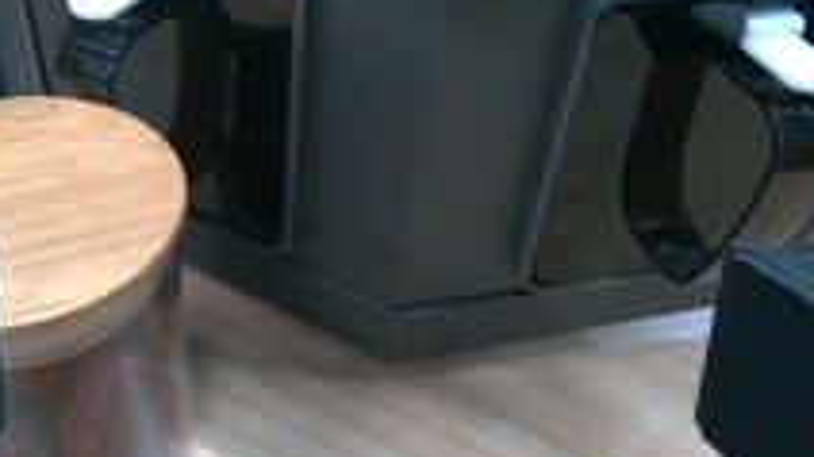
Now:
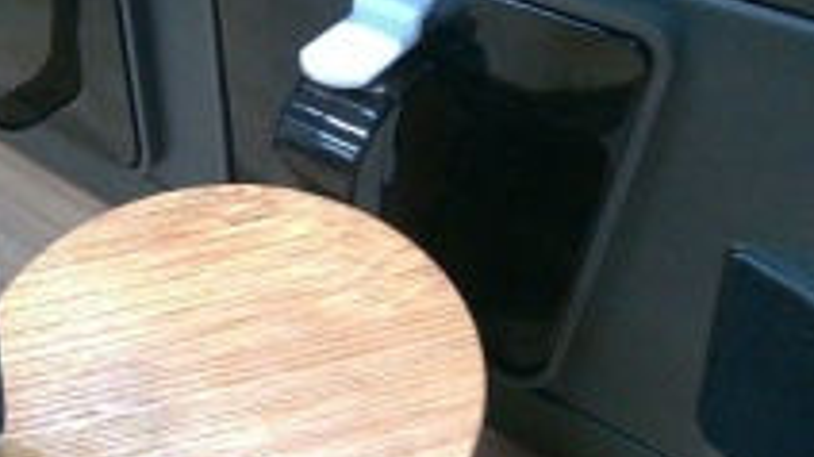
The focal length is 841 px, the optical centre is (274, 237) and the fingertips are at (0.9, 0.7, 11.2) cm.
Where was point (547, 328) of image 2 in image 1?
[277, 210]
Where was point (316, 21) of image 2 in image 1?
out of view
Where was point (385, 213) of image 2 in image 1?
[138, 113]
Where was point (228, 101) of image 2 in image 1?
[41, 52]
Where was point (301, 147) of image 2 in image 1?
[75, 69]
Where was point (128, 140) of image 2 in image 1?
out of view
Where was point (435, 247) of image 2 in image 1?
[183, 143]
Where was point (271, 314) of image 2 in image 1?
[44, 173]
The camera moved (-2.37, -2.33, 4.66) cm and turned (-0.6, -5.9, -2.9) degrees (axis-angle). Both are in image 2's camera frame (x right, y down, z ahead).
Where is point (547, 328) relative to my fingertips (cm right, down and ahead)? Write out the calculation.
Same point in image 1: (277, 210)
Lens distortion: small
Without the rotation = (277, 210) rotated by (0.6, 5.9, 2.9) degrees = (366, 203)
Shift in x = 366 - 547 = -181 px
Pixels from centre = 366 - 274 = 92 px
Depth = (focal length × move right - pixels from centre × move ahead) / shift = (841 × (-2.37) - 92 × 4.66) / (-181) = (-1993.17 - 428.72) / (-181) = -2421.89 / (-181) = 13.4 cm
Right of the camera = (x - centre x) × depth / focal length = (547 - 274) × 13.4 / 841 = 4.3 cm
Down from the camera = (y - centre y) × depth / focal length = (328 - 237) × 13.4 / 841 = 1.4 cm
From the fingertips = (right, down, depth) - fingertips = (4.3, 1.4, 13.4) - (0.9, 0.7, 11.2) = (3.4, 0.7, 2.2) cm
Would the fingertips close on that exact spot? no
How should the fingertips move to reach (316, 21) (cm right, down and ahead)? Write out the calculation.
Same point in image 1: out of view, so can't triangulate
Depth ≈ 13.1 cm
Right of the camera = (x - centre x) × depth / focal length = (316 - 274) × 13.1 / 841 = 0.7 cm
Down from the camera = (y - centre y) × depth / focal length = (21 - 237) × 13.1 / 841 = -3.4 cm
From the fingertips = (right, down, depth) - fingertips = (0.7, -3.4, 13.1) - (0.9, 0.7, 11.2) = (-0.2, -4.1, 1.9) cm
Would the fingertips close on that exact spot? no
